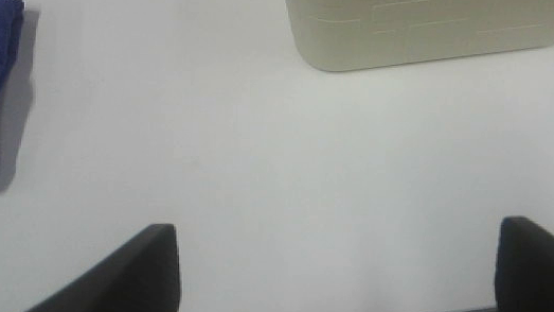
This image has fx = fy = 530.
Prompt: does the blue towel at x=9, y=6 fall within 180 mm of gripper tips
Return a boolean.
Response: False

